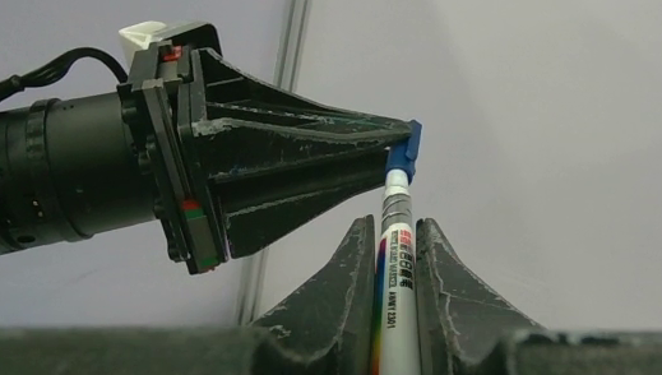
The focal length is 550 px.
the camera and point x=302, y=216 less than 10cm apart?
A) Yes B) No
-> B) No
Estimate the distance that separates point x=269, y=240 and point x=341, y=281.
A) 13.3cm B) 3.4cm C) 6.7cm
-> A) 13.3cm
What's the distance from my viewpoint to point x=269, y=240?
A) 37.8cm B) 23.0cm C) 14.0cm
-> B) 23.0cm
